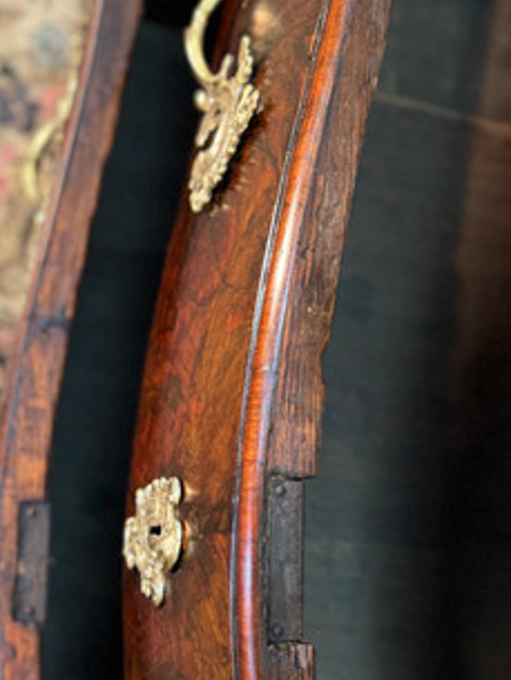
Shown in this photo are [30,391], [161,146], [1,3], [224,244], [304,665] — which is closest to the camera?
[304,665]

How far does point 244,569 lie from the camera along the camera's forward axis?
63 centimetres

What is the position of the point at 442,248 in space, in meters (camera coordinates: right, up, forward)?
(0.17, 0.08, 1.10)

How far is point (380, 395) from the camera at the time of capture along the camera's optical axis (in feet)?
3.44

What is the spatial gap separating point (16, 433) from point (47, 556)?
97 millimetres

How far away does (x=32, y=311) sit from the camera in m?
0.93

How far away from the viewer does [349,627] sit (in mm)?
988

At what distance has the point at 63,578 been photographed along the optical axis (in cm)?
102

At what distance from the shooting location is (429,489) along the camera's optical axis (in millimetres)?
1040

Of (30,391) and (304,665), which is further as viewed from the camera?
(30,391)

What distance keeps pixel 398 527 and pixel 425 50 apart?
0.44m

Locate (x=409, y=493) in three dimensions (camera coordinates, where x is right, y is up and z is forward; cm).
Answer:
(13, -13, 104)

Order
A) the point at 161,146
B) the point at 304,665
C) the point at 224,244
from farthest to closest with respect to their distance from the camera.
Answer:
the point at 161,146 > the point at 224,244 > the point at 304,665

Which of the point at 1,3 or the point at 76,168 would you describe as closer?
the point at 76,168

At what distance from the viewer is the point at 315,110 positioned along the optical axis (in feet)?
2.22

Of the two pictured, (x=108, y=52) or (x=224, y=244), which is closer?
(x=224, y=244)

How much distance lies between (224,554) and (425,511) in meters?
0.41

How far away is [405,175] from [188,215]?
0.29 meters

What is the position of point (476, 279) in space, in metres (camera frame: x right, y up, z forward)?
(0.20, 0.05, 1.10)

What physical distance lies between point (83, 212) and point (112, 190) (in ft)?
0.53

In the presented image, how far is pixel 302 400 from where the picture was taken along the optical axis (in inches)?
25.4

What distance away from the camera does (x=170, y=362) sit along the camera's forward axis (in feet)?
2.68

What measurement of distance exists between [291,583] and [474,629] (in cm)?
43
